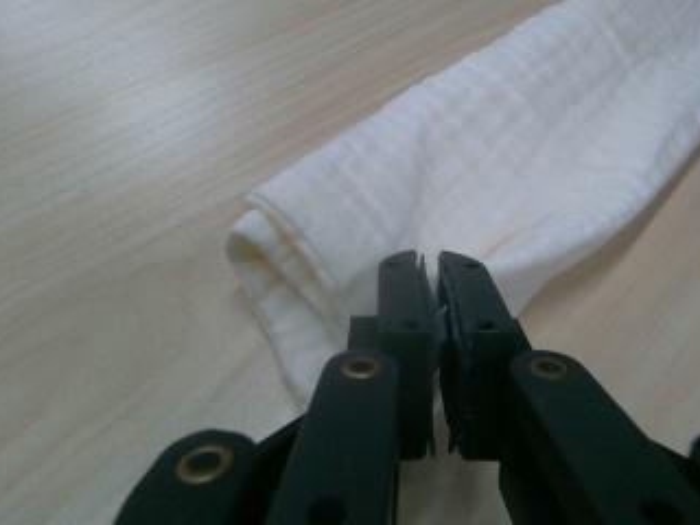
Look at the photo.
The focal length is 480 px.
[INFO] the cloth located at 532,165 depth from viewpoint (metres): 0.141
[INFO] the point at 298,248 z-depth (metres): 0.103
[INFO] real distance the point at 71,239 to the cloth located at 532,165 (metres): 0.133
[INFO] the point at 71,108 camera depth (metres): 0.161
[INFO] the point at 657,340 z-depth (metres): 0.118
